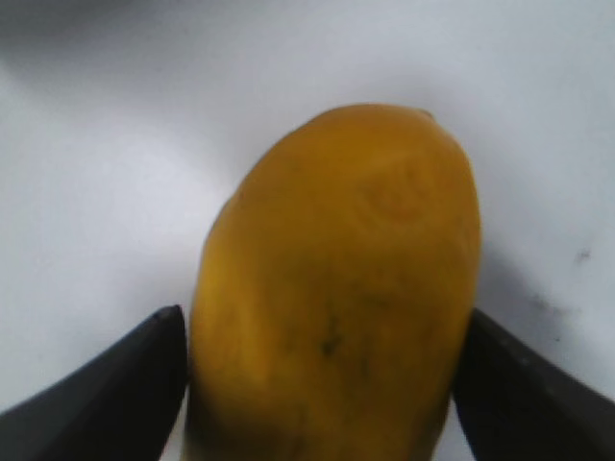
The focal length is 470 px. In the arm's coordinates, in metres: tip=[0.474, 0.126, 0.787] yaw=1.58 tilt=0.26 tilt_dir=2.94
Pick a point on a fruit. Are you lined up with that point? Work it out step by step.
Fruit: at (322, 331)
Going straight down, the gripper lands at: (319, 344)
Gap right in the picture ~ -0.003 m
Gap up in the picture ~ 0.017 m
Picture right, in the arm's axes = (cos(yaw), sin(yaw)) = (cos(1.58), sin(1.58)) = (-0.009, 1.000)
Picture up, in the arm's axes = (-sin(yaw), cos(yaw)) = (-1.000, -0.009)
Move = gap right * picture right + gap up * picture up = -0.003 * (-0.009, 1.000) + 0.017 * (-1.000, -0.009) = (-0.017, -0.003) m
New position = tip + move = (0.474, 0.126) + (-0.017, -0.003) = (0.457, 0.123) m
Length of the move = sqrt((-0.017)**2 + (-0.003)**2) = 0.017 m
Lined up (within 0.02 m)? 0.017 < 0.02, so yes
